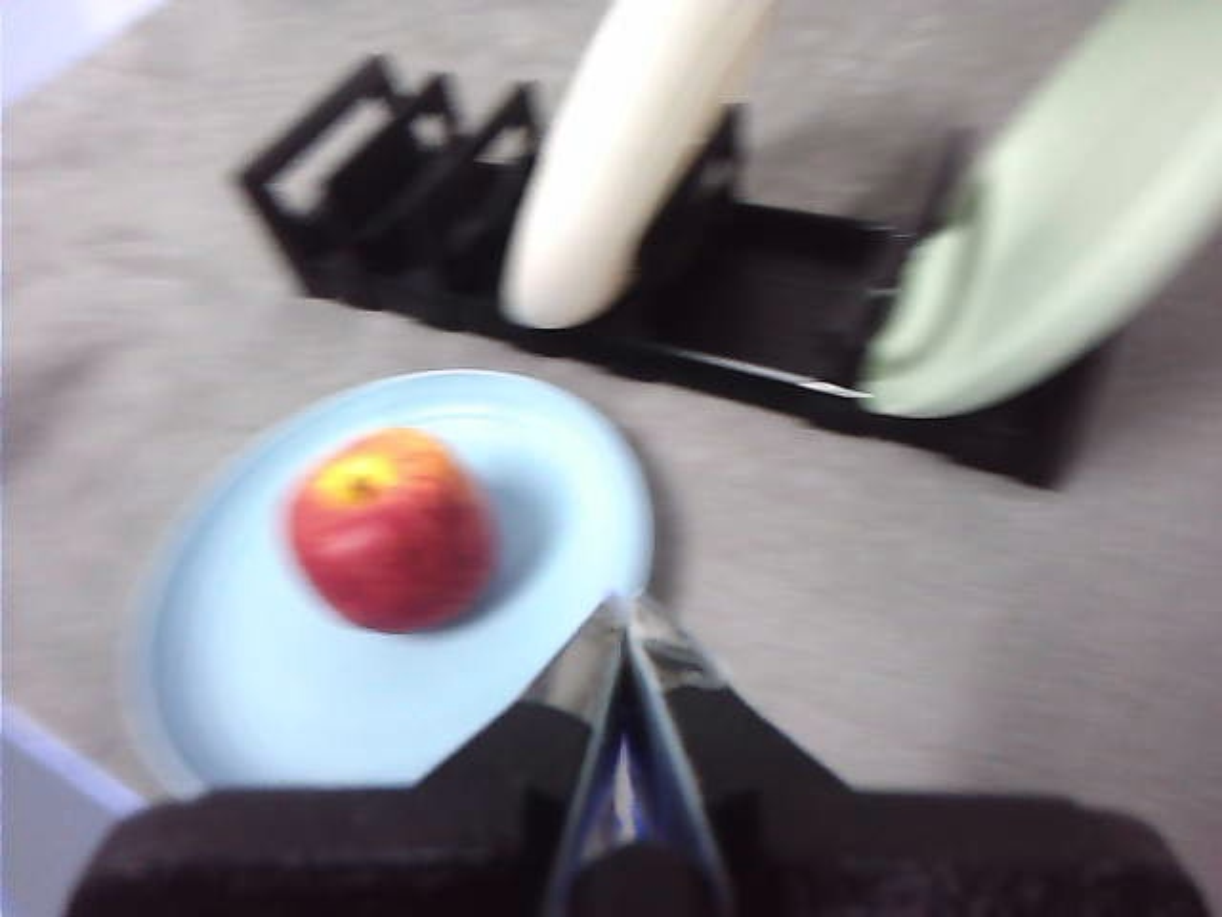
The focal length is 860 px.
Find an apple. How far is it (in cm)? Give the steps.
Pixel: (392, 533)
Edge pixels: (339, 450), (451, 619)
Span in pixels = √((451 - 339)² + (619 - 450)²) = 203 px
Actual span ≈ 7.5 cm
Distance from the camera = focal length × actual span / span in pixels = 860 × 7.5 / 203 = 31.8 cm
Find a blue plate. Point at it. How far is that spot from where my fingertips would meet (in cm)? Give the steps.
Where the fingertips would meet: pixel (625, 622), depth ≈ 13.4 cm
Blue plate: pixel (260, 692), depth ≈ 33.4 cm
Ahead = object depth - fingertip depth = 33.4 - 13.4 = 20.0 cm
Right of the fingertips ≈ -14.1 cm
Down from the fingertips ≈ 6.5 cm
Straight-line distance = √(ahead² + right² + down²) = √(20.0² + (-14.1)² + 6.5²) = 25.3 cm
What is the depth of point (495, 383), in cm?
39.1
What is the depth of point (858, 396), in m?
0.35
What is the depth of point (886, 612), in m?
0.32
